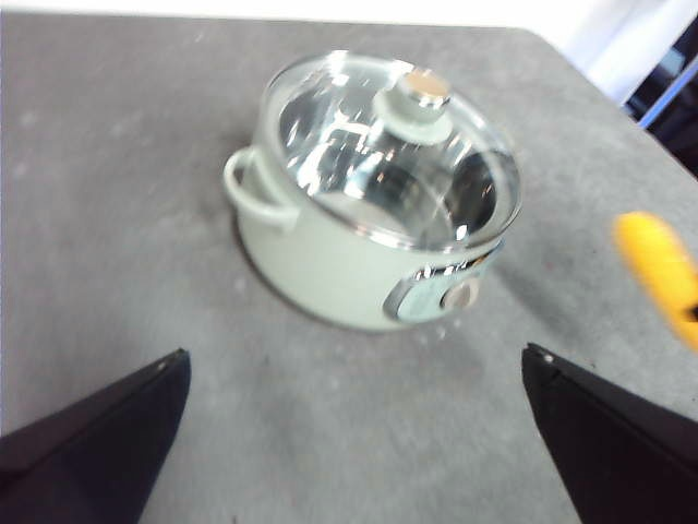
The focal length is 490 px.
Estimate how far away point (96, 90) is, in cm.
55.0
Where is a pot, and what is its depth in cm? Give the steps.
Pixel: (360, 262)
Opposite edges: (306, 312), (435, 75)
Apparent span = √((435 - 306)² + (312 - 75)²) = 270 px
True span ≈ 22.3 cm
Depth = focal length · true span / apparent span = 490 · 22.3 / 270 = 40.5 cm
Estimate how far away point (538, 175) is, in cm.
72.2
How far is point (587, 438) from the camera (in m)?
0.103
